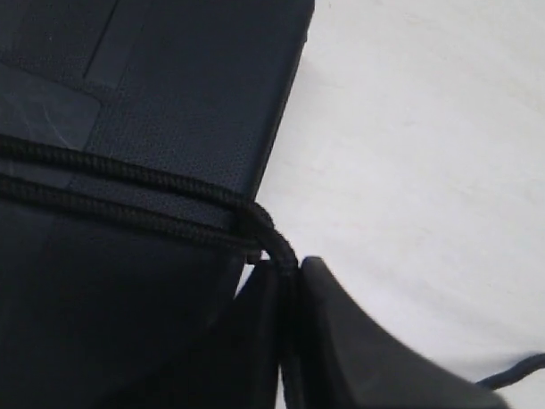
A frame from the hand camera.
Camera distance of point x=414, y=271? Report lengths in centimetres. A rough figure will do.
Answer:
Roughly 26 cm from the viewpoint.
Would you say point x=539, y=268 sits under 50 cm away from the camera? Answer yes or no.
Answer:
Yes.
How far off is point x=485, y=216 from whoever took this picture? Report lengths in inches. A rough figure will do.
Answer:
Its depth is about 11 in.
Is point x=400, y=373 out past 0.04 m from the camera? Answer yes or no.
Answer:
Yes.
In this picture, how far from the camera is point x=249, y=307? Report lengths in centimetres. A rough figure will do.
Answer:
Looks like 9 cm.
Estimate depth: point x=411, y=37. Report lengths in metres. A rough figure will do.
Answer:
Depth: 0.27 m.
